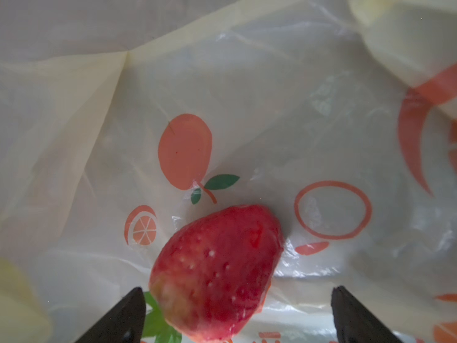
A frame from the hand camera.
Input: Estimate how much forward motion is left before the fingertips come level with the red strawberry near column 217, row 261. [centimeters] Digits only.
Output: 0.7
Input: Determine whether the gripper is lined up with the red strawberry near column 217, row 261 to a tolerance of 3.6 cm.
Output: yes
